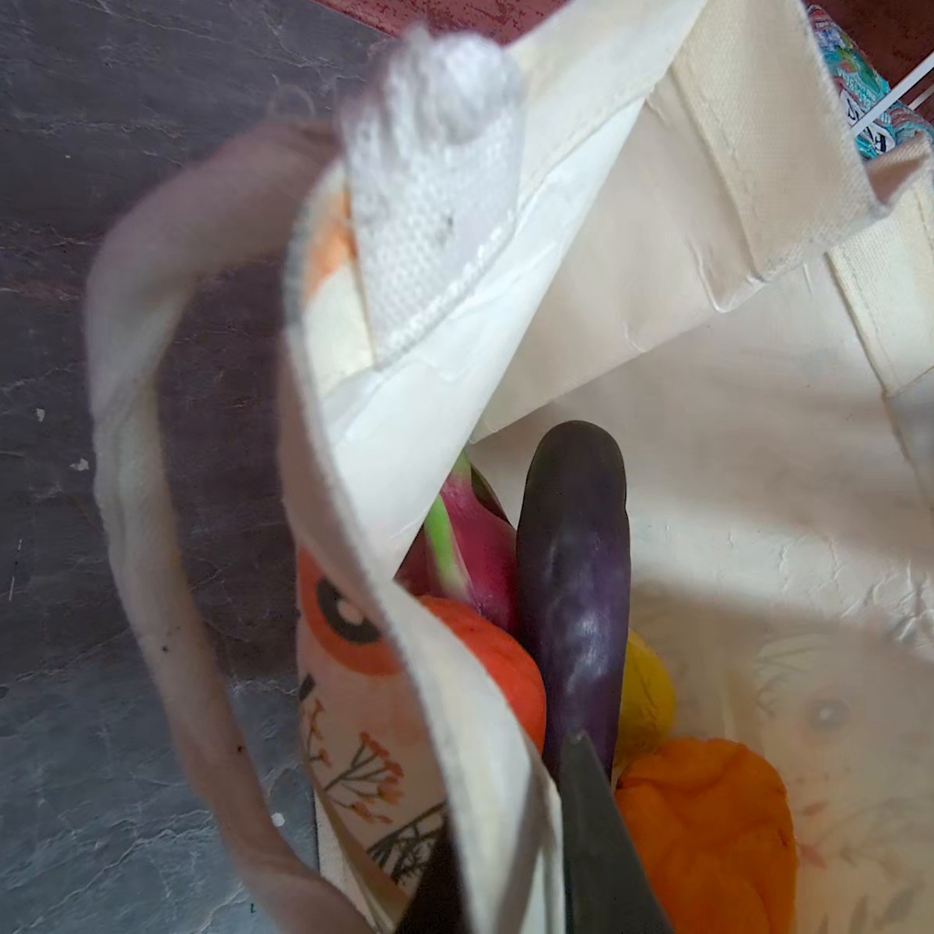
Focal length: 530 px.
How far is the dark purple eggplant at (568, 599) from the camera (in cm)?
21.7
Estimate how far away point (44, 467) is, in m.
0.25
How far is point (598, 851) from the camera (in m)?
0.07
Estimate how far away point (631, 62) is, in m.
0.09
